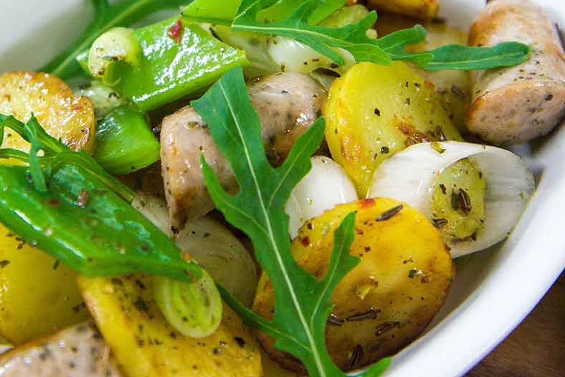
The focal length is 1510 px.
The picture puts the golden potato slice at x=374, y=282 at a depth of 31.1 centimetres.
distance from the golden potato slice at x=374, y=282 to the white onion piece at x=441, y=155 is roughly 3.2 centimetres
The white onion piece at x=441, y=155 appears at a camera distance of 32.3 centimetres.
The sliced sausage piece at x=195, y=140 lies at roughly 31.7 centimetres from the camera.
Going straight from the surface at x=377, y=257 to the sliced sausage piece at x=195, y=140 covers 4.4 centimetres.
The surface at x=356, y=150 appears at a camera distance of 32.7 centimetres.
